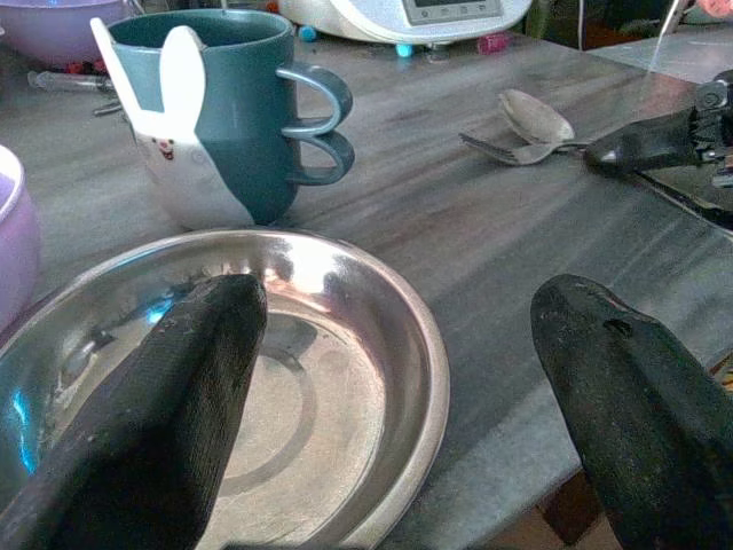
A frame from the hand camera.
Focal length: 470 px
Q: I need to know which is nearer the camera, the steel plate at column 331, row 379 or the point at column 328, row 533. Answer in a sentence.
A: Checking the steel plate at column 331, row 379 against the point at column 328, row 533, the one with less depth is the point at column 328, row 533.
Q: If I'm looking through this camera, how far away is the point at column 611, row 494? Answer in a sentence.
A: The distance between the lens and the point at column 611, row 494 is 0.071 metres.
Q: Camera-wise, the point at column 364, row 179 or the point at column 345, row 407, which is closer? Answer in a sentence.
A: Of the point at column 364, row 179 and the point at column 345, row 407, nearest the camera position is the point at column 345, row 407.
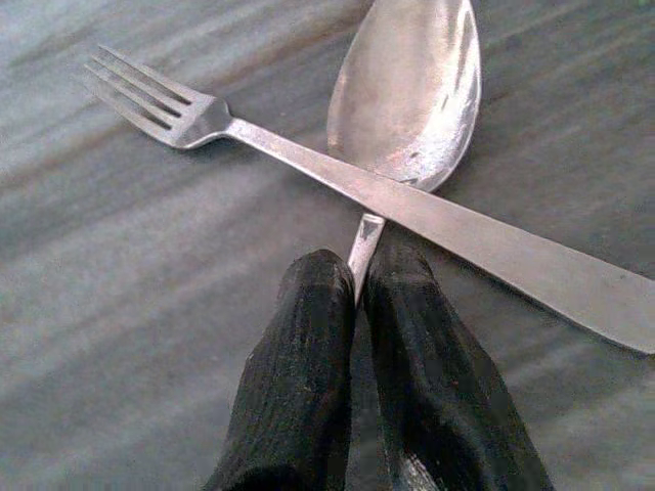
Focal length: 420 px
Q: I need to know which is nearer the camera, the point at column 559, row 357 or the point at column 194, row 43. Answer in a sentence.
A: Checking the point at column 559, row 357 against the point at column 194, row 43, the one with less depth is the point at column 559, row 357.
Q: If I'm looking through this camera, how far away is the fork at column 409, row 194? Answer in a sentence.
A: The distance between the lens and the fork at column 409, row 194 is 0.108 metres.
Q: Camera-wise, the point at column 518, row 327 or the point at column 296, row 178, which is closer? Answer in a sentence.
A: Of the point at column 518, row 327 and the point at column 296, row 178, nearest the camera position is the point at column 518, row 327.
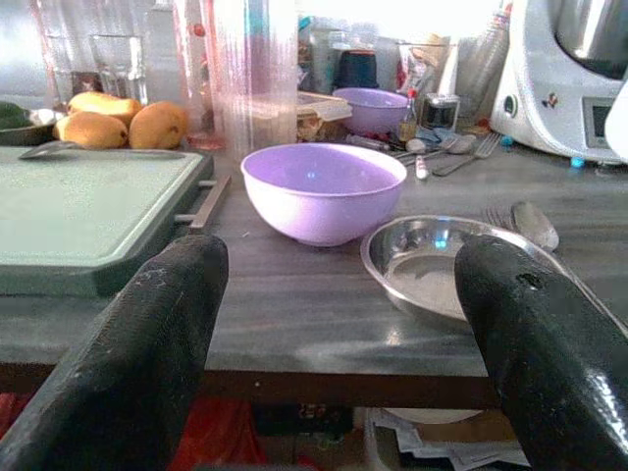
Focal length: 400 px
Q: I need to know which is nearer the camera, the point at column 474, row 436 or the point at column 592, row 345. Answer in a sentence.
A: Checking the point at column 474, row 436 against the point at column 592, row 345, the one with less depth is the point at column 592, row 345.
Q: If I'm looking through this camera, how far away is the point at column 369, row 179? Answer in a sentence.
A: The distance between the lens and the point at column 369, row 179 is 0.366 metres.
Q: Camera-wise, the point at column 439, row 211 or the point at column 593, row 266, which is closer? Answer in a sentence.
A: Of the point at column 439, row 211 and the point at column 593, row 266, nearest the camera position is the point at column 593, row 266.
